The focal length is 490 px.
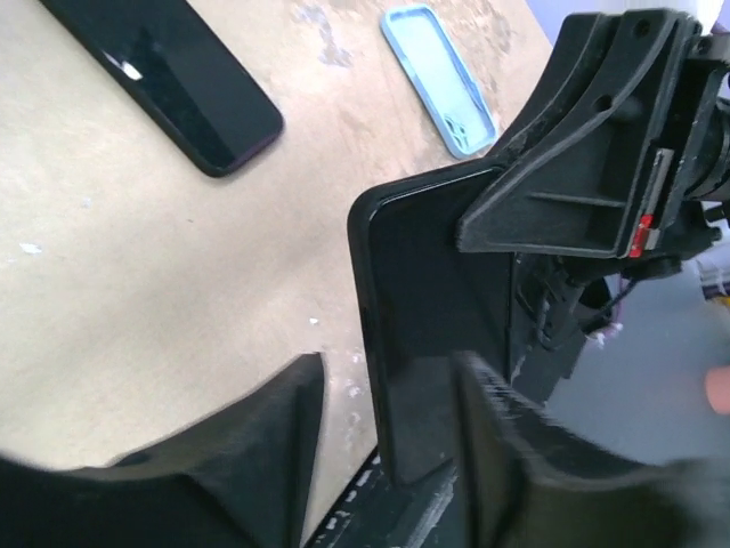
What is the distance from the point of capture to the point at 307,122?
0.387 m

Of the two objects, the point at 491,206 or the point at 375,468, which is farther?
the point at 375,468

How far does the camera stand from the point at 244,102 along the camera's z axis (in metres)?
0.349

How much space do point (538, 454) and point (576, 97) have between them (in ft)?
0.597

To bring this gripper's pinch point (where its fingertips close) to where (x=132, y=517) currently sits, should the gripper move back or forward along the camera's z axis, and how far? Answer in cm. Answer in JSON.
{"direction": "back", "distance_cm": 9.5}

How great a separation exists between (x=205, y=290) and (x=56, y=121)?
12.4 cm

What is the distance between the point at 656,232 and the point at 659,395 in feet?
1.516

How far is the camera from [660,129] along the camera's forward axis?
0.194 meters

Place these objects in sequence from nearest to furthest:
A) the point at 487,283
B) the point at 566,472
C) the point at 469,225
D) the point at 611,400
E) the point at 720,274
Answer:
the point at 566,472 < the point at 469,225 < the point at 487,283 < the point at 611,400 < the point at 720,274

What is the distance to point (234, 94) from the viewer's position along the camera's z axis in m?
0.346

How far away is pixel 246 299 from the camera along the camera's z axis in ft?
1.076

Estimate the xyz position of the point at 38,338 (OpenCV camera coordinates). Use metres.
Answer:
(-0.165, 0.033, 0.264)

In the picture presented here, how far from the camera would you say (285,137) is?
37.3 centimetres

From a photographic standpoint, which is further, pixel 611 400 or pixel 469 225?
pixel 611 400

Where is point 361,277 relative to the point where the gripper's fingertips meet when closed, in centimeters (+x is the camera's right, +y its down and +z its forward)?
(-0.8, -2.5, 3.1)

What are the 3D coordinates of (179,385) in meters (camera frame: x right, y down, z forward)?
(-0.106, 0.064, 0.294)

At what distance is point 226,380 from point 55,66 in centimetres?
20.7

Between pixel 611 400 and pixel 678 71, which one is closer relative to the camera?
pixel 678 71

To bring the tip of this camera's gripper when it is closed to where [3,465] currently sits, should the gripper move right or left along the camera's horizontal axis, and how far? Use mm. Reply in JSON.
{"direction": "left", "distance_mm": 38}

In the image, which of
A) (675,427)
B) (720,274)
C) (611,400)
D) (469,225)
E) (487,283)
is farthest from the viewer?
(720,274)

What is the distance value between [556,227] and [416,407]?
0.100m

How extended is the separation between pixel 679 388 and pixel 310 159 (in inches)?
21.71

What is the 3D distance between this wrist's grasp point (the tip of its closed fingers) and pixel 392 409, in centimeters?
6.8

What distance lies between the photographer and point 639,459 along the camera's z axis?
0.512 metres

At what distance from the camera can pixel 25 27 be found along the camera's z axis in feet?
0.974

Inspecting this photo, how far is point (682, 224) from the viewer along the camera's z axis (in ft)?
1.268

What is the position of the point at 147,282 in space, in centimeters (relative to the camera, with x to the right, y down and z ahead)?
(-12.5, 0.5, 29.8)
